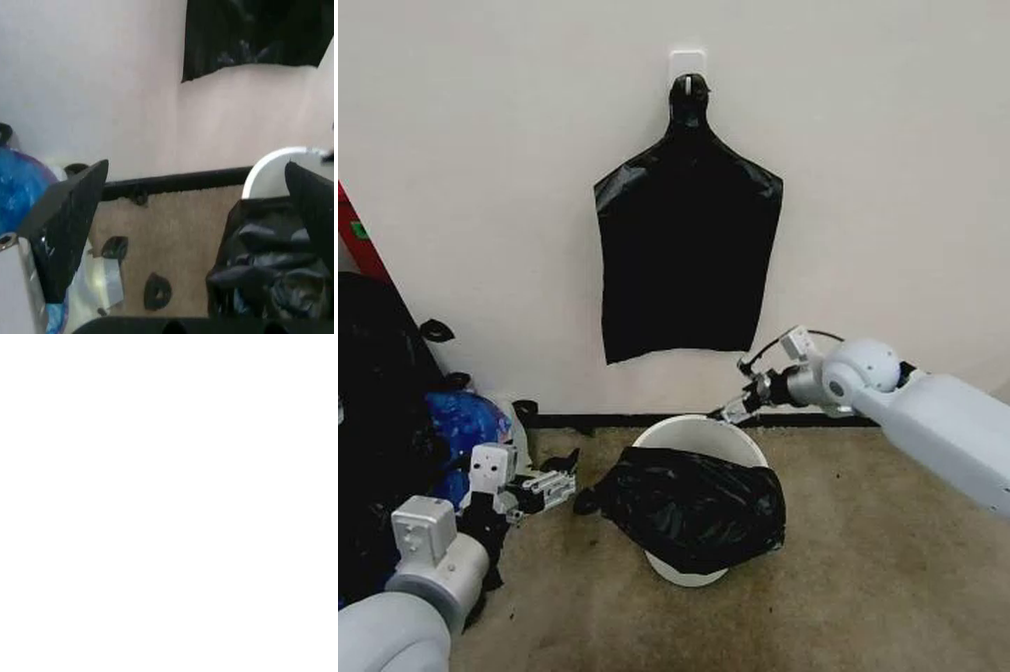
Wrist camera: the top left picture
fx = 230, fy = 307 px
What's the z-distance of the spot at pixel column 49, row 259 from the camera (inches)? 3.0 inches
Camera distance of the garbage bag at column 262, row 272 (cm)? 24.1 centimeters
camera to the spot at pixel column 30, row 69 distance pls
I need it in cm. 42.9 centimeters
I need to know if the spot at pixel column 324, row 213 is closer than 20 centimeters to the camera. Yes
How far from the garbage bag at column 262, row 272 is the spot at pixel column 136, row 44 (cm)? 35.7 centimeters
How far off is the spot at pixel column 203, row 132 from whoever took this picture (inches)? 22.2 inches
